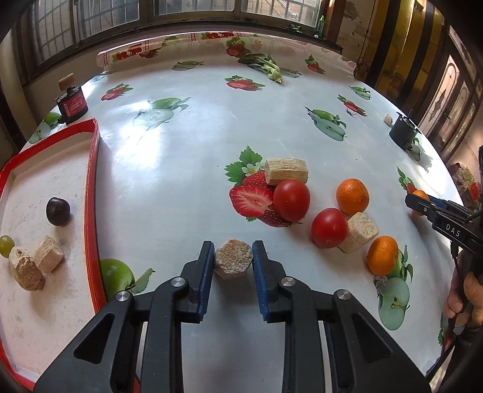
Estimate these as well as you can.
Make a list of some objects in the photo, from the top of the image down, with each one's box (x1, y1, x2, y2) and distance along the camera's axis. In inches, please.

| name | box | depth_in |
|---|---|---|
| red tomato | [273, 179, 310, 222] | 5.4 |
| red tomato | [311, 208, 348, 248] | 4.8 |

